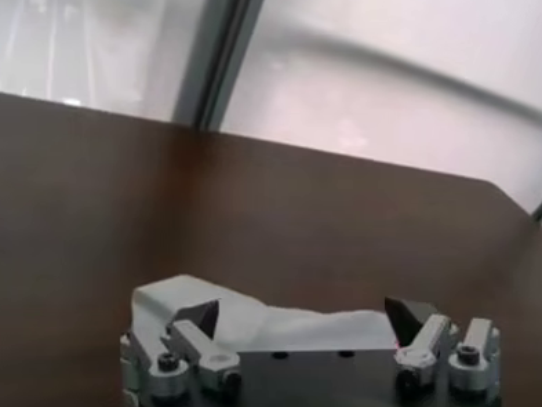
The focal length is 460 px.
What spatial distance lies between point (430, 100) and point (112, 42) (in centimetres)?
68.3

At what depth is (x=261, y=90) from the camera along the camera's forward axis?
2.911 ft

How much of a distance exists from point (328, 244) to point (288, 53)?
455 millimetres

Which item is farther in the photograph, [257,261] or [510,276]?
[510,276]

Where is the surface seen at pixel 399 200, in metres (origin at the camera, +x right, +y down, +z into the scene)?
(0.205, -0.004, 0.718)

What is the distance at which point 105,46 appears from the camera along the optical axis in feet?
2.41

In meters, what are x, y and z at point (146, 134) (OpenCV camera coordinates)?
(-0.161, -0.090, 0.597)

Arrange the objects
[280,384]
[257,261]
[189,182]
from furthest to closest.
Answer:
[189,182]
[257,261]
[280,384]

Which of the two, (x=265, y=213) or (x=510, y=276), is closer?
(x=265, y=213)

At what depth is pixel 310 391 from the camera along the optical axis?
0.502 ft

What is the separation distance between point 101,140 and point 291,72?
45.3 centimetres

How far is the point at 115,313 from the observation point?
0.37 metres

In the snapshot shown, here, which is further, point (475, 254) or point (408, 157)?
point (408, 157)

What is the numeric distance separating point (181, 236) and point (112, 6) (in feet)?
1.43

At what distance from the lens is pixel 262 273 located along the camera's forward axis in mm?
471

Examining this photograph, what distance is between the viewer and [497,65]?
1010 mm

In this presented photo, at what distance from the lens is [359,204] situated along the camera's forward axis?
657 millimetres

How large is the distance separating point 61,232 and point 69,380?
0.486ft

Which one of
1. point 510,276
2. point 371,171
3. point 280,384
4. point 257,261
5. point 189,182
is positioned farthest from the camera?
point 371,171

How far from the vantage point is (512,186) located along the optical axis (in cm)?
125.2

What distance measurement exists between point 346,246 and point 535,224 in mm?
521

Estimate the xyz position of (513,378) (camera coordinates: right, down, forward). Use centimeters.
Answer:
(26.7, 19.2, 48.6)

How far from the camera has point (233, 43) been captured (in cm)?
79.3
